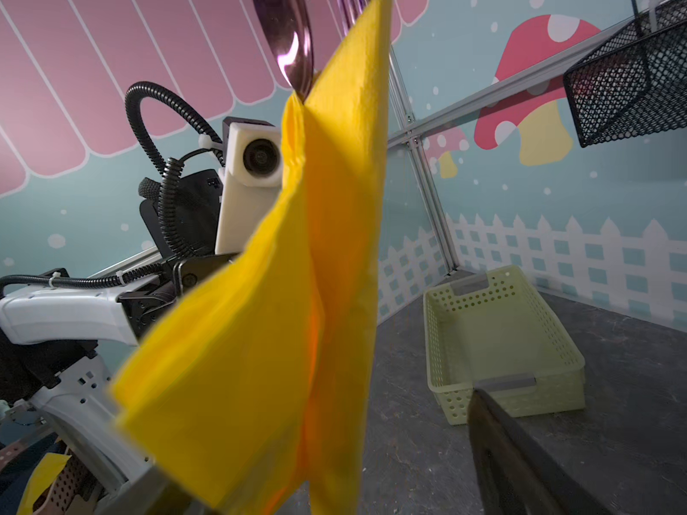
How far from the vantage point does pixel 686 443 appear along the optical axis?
1.053 feet

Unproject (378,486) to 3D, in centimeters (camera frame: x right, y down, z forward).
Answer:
(5.3, 31.9, 43.8)

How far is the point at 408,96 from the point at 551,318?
638 mm

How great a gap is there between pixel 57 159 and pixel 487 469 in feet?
2.737

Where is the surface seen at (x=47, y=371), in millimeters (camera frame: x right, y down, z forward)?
(-351, 126, 362)

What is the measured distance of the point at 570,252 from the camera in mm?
572

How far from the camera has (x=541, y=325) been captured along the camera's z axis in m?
0.521

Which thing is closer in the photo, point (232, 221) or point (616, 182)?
point (232, 221)

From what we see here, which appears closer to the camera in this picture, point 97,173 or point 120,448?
point 120,448

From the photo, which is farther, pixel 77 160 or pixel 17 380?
pixel 77 160

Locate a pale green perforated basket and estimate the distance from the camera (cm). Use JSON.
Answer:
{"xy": [503, 339], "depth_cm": 55.7}

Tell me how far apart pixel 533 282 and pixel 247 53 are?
86.4 cm

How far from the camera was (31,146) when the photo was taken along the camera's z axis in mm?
579

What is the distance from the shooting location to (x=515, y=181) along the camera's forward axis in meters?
0.616

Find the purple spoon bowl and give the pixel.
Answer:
[292, 40]

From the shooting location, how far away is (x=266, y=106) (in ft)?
2.319

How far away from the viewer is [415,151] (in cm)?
83.1

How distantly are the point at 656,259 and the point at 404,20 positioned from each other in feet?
2.307

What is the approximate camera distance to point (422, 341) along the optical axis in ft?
2.188
